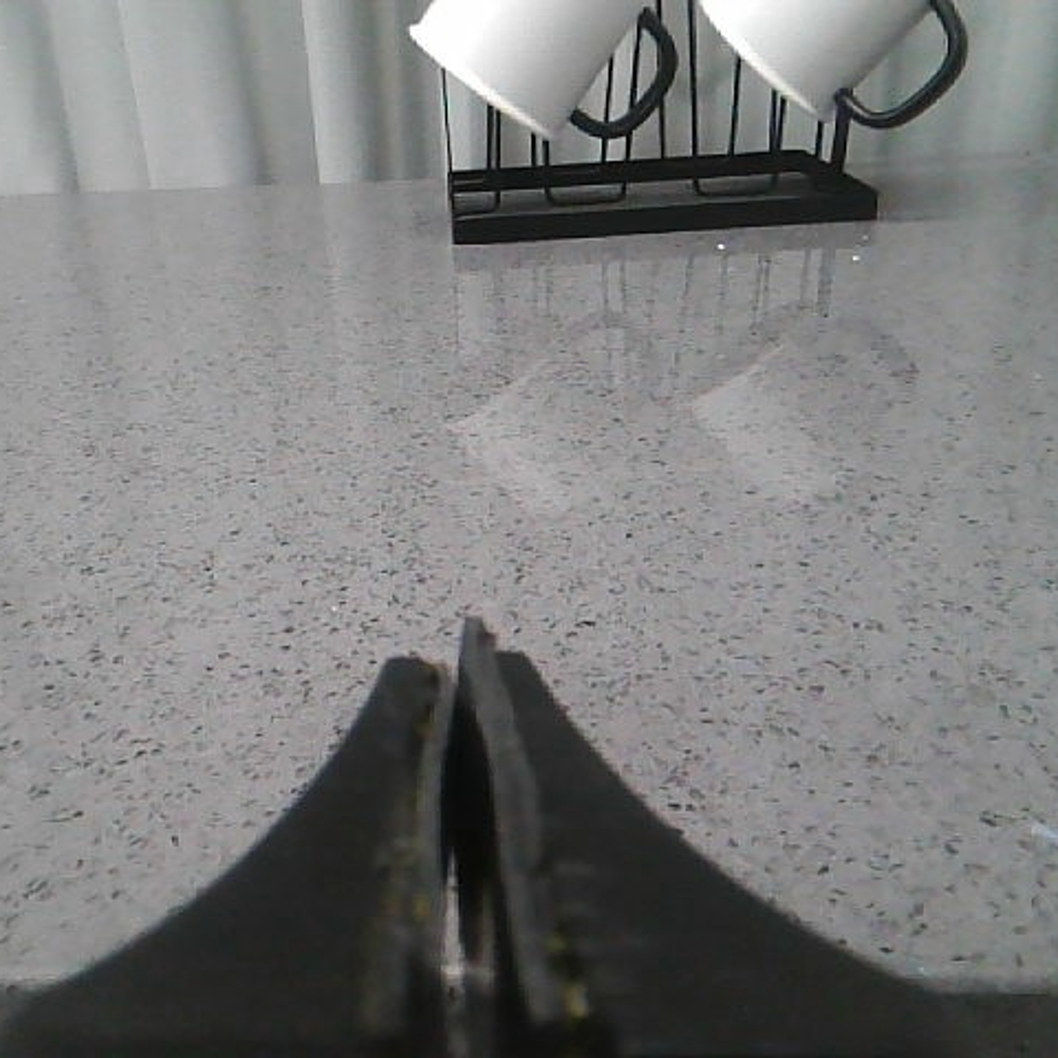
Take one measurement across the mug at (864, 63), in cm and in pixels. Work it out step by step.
Real size ≈ 9.9 cm
Edge pixels: (748, 63), (964, 63)
Size in pixels = 964 - 748 = 216 px
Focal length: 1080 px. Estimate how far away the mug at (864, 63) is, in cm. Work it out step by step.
Depth = focal length · real size / size in pixels = 1080 · 9.9 / 216 = 49.5 cm
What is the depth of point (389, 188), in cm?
73.1
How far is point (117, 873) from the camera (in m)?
0.199
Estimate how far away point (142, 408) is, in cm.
40.2
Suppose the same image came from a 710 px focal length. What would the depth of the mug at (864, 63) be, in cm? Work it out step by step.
Depth = focal length · real size / size in pixels = 710 · 9.9 / 216 = 32.5 cm
